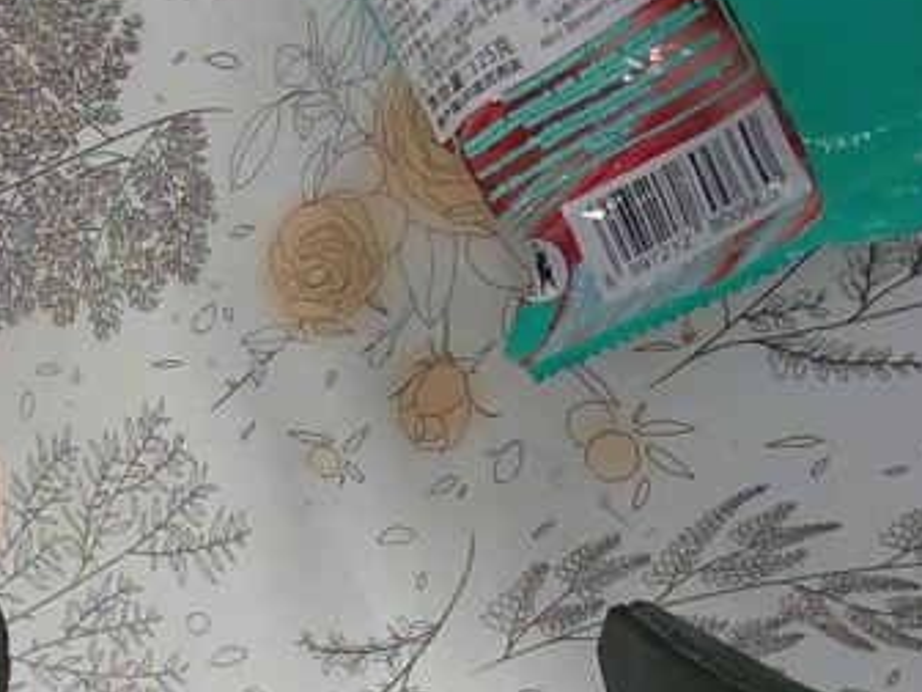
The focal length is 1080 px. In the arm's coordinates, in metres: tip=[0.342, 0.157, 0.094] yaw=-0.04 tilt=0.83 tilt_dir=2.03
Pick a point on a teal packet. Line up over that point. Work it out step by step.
Teal packet: pixel (712, 50)
Where the gripper would land: (504, 522)
Error right in the picture ~ 0.042 m
Error up in the picture ~ 0.084 m
Picture right, in the arm's axes = (cos(yaw), sin(yaw)) = (cos(-0.04), sin(-0.04)) = (0.999, -0.040)
Picture up, in the arm's axes = (-sin(yaw), cos(yaw)) = (0.040, 0.999)
Move = error right * picture right + error up * picture up = 0.042 * (0.999, -0.040) + 0.084 * (0.040, 0.999) = (0.045, 0.082) m
Goal = tip + move = (0.342, 0.157) + (0.045, 0.082) = (0.387, 0.239) m
Distance to move = sqrt(0.045**2 + 0.082**2) = 0.094 m
Lined up before moving (within 0.02 m)? 0.094 >= 0.02, so no
